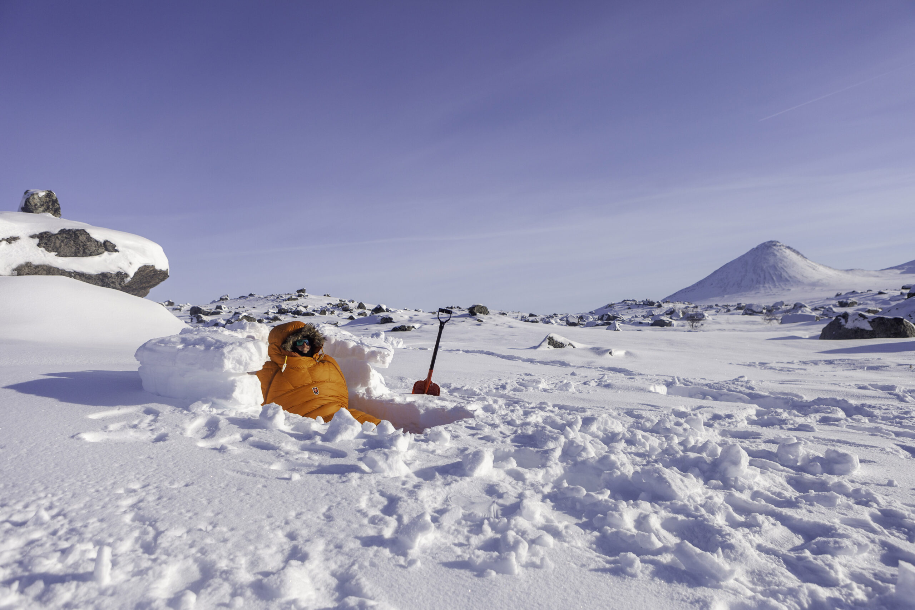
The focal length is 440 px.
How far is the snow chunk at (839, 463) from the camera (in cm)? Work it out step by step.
Edge pixels: (823, 464), (859, 464)
Actual span ~ 17.5 cm
Span in pixels = 859 - 823 = 36 px
Distance = focal length * actual span / span in pixels = 440 * 17.5 / 36 = 213.9 cm
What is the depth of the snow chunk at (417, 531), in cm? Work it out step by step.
Edge pixels: (398, 542), (432, 522)
Actual span ~ 12.5 cm
Span in pixels = sqrt((432 - 398)**2 + (542 - 522)**2) = 39 px
Distance = focal length * actual span / span in pixels = 440 * 12.5 / 39 = 141.0 cm
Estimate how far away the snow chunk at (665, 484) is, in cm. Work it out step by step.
Edge pixels: (634, 472), (698, 490)
Actual span ~ 28.1 cm
Span in pixels = sqrt((698 - 634)**2 + (490 - 472)**2) = 66 px
Distance = focal length * actual span / span in pixels = 440 * 28.1 / 66 = 187.3 cm
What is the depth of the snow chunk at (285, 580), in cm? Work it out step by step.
Edge pixels: (262, 582), (311, 582)
Actual span ~ 12.8 cm
Span in pixels = 311 - 262 = 49 px
Distance = focal length * actual span / span in pixels = 440 * 12.8 / 49 = 114.9 cm
